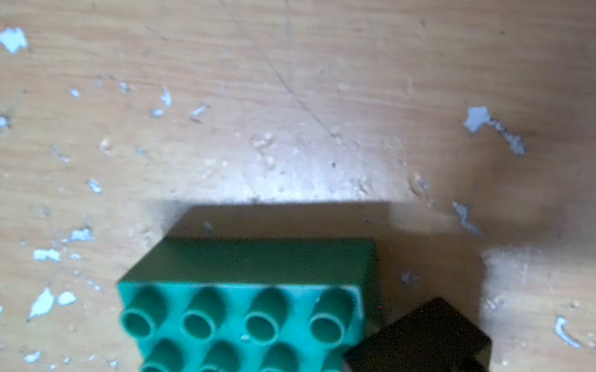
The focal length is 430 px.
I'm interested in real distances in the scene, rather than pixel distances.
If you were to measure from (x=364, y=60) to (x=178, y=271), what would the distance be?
0.213 ft

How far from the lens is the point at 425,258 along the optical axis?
0.112 m

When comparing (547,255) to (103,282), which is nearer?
(547,255)

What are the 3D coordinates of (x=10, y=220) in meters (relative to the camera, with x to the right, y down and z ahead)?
(-0.082, 0.009, 0.152)

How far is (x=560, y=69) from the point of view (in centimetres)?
8.2

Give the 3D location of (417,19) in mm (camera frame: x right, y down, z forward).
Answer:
(26, -34, 88)

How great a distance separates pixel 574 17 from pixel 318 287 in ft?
0.254

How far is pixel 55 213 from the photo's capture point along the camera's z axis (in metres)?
0.146

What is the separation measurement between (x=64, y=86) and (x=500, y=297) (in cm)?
12.5

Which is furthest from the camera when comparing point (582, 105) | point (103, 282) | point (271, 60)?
point (103, 282)

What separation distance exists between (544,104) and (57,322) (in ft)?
0.536

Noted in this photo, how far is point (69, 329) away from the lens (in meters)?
0.166

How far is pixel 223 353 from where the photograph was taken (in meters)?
0.111

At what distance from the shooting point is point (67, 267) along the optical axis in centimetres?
15.4

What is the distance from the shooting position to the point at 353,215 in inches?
4.49

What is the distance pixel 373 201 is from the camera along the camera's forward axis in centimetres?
11.0

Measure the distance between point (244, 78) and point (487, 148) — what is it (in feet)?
0.198

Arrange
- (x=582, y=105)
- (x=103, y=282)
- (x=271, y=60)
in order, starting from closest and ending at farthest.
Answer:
1. (x=582, y=105)
2. (x=271, y=60)
3. (x=103, y=282)

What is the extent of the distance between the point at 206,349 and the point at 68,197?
61 mm

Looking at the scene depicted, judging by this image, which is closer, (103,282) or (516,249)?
(516,249)

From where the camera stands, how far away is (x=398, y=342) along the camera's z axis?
0.314 ft

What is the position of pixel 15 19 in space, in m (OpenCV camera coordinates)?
(-0.067, -0.039, 0.122)
